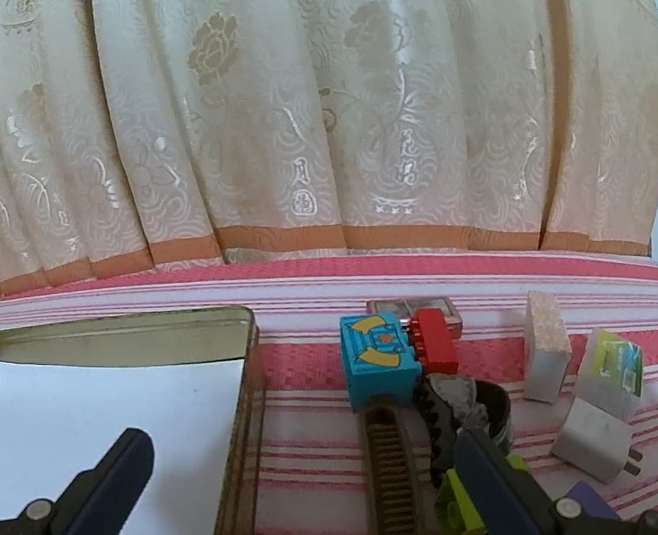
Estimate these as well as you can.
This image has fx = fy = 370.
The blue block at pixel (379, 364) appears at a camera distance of 20.4 cm.
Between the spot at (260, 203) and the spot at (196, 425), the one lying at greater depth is the spot at (260, 203).
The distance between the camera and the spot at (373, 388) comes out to 20.2 cm.
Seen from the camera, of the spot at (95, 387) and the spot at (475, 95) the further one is the spot at (475, 95).
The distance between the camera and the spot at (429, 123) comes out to 37.7 cm.
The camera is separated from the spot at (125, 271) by 43.2 cm.
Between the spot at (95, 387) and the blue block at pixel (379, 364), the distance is 20.4 cm.
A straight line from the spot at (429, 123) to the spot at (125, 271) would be 42.0 cm long.
